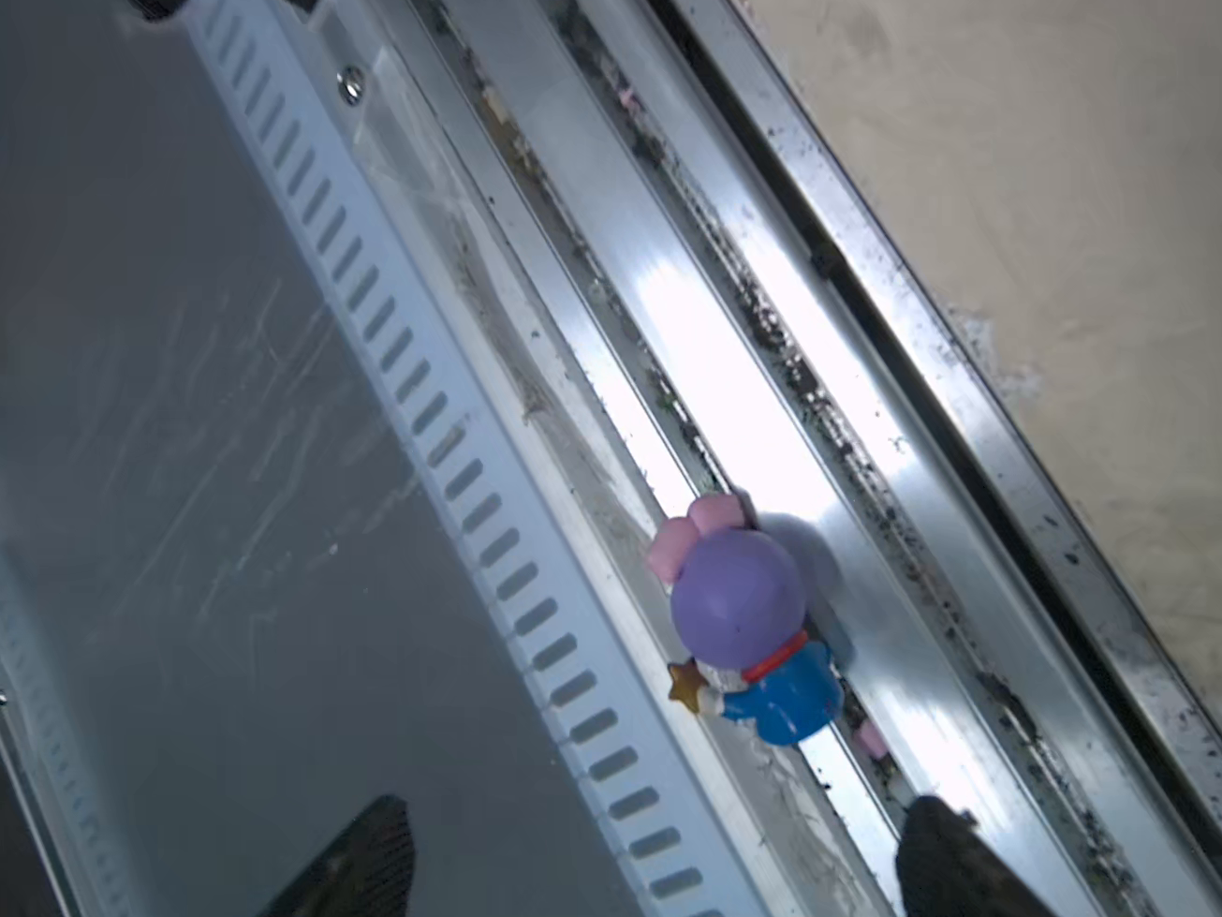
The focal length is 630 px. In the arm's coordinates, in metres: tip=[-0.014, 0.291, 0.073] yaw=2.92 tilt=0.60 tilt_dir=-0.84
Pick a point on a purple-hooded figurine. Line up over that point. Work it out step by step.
Purple-hooded figurine: pixel (739, 621)
Spot straight below the gripper: (752, 710)
Offset right in the picture ≈ -0.003 m
Offset up in the picture ≈ 0.018 m
Picture right, in the arm's axes = (cos(yaw), sin(yaw)) = (cos(2.92), sin(2.92)) = (-0.976, 0.220)
Picture up, in the arm's axes = (-sin(yaw), cos(yaw)) = (-0.220, -0.976)
Move = offset right · picture right + offset up · picture up = -0.003 · (-0.976, 0.220) + 0.018 · (-0.220, -0.976) = (-0.001, -0.018) m
Goal = tip + move = (-0.014, 0.291) + (-0.001, -0.018) = (-0.015, 0.273) m
Length of the move = √((-0.001)² + (-0.018)²) = 0.018 m
Lined up to begin with (within 0.02 m)? 0.018 < 0.02, so yes
